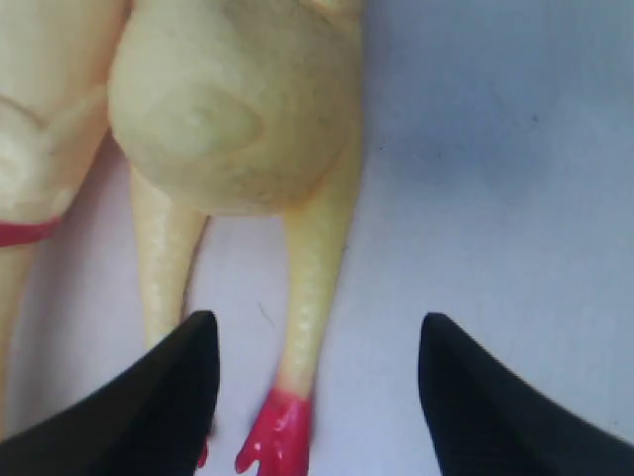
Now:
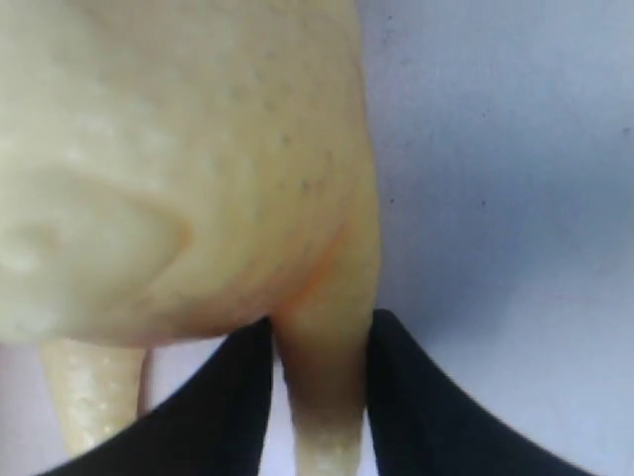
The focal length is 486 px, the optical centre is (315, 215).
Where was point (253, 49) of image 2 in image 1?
[312, 53]
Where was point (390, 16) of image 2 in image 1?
[387, 51]
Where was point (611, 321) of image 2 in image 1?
[504, 247]
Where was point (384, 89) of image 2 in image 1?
[379, 94]
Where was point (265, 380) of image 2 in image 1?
on the gripper
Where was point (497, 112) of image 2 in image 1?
[446, 115]
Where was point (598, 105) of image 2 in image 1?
[507, 116]
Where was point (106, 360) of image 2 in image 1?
[191, 237]
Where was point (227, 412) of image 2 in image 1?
on the gripper
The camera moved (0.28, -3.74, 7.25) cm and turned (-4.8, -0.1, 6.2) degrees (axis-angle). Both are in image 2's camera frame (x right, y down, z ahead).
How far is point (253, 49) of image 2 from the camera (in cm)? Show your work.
Same point in image 1: (312, 53)
Lens distortion: small
Without the rotation = (312, 53) rotated by (4.8, 0.1, -6.2) degrees = (292, 8)
Parallax in y = 8 - 49 = -41 px
Pixels from centre = 8 - 215 = -207 px
Depth = (focal length · move down - pixels from centre · move ahead) / parallax = (486 · (-3.74) - (-207) · 7.25) / (-41) = (-1817.64 - (-1500.75)) / (-41) = -316.89 / (-41) = 7.7 cm
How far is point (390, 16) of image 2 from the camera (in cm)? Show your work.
Same point in image 1: (387, 51)
Lens distortion: small
Without the rotation = (387, 51) rotated by (4.8, 0.1, -6.2) degrees = (369, -3)
Parallax in x = 369 - 390 = -21 px
Pixels from centre = 369 - 315 = 54 px
Depth = (focal length · move right - pixels from centre · move ahead) / parallax = (486 · 0.28 - 54 · 7.25) / (-21) = (136.08 - 391.5) / (-21) = -255.42 / (-21) = 12.2 cm
